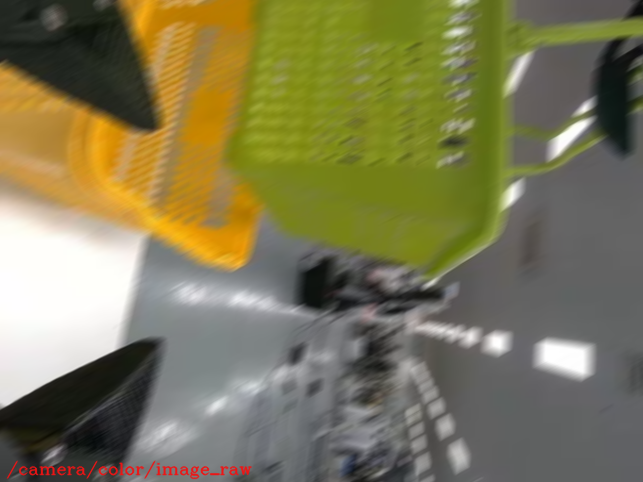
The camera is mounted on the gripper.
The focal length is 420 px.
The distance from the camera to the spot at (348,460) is 8.26 m.
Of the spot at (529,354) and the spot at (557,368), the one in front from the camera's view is the spot at (557,368).
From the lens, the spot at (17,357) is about 0.43 m away.
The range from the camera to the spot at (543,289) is 4.76 m.
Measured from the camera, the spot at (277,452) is 4.48 m away.
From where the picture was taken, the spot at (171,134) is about 0.50 m away.
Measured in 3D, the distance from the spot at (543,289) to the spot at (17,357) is 5.21 m.
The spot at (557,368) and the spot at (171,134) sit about 4.60 m from each other.
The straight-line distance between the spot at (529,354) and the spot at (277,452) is 3.10 m.
